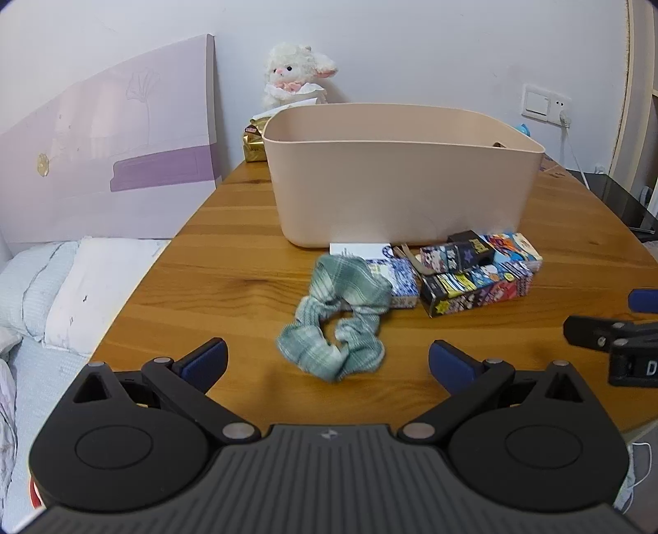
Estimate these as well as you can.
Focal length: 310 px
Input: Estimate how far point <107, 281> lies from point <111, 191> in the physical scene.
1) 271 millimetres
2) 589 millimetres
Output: 1)
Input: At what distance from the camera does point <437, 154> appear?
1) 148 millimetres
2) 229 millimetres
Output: 2)
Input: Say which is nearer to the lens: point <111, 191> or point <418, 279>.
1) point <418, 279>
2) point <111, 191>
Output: 1)
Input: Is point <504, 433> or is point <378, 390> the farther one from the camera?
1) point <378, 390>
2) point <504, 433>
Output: 1)
